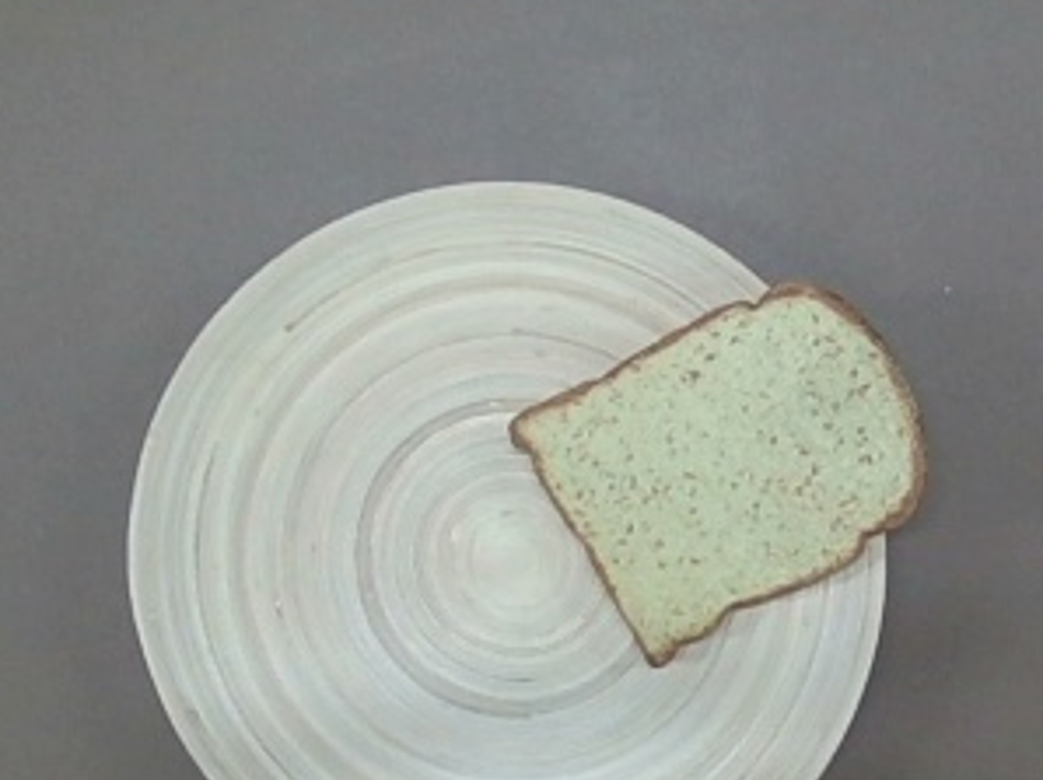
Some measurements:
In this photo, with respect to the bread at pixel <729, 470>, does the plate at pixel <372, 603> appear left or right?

left

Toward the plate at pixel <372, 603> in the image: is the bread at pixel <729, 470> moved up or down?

down

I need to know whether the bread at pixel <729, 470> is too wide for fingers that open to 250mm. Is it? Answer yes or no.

no

